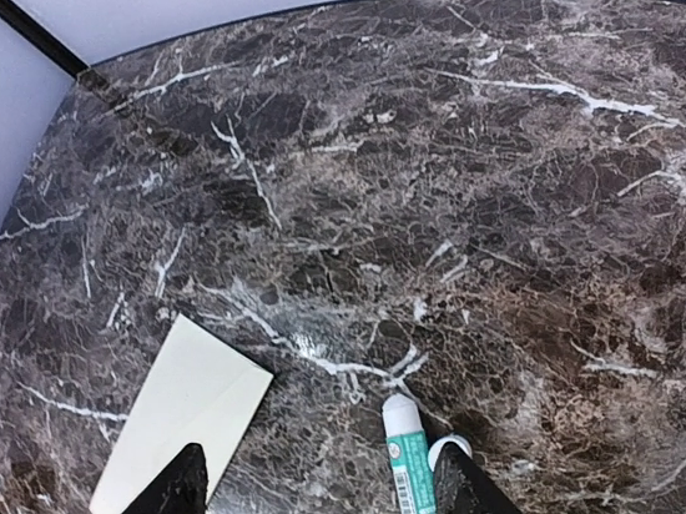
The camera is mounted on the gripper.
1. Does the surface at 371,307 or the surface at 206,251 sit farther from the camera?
The surface at 206,251 is further.
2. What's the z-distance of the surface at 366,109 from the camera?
It's about 0.353 metres away.
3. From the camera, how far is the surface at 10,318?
0.462 metres.
